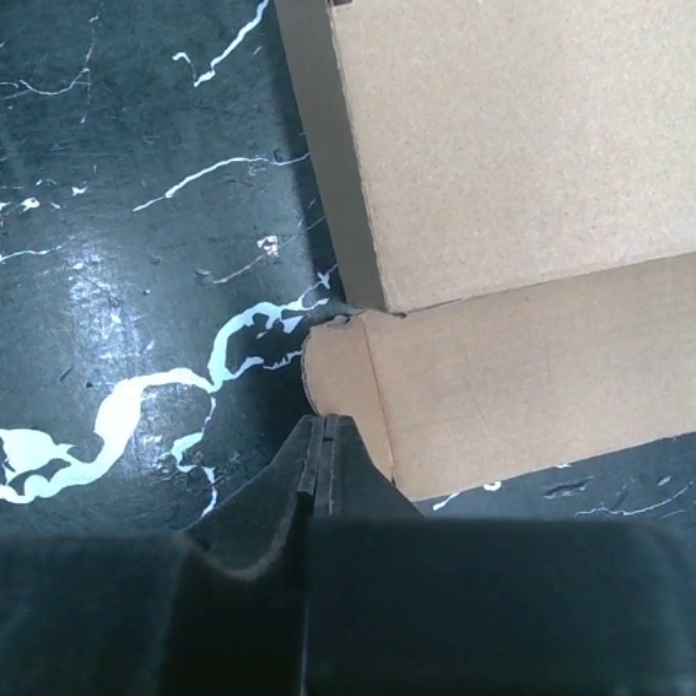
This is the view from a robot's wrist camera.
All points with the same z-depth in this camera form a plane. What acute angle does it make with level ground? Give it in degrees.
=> 9°
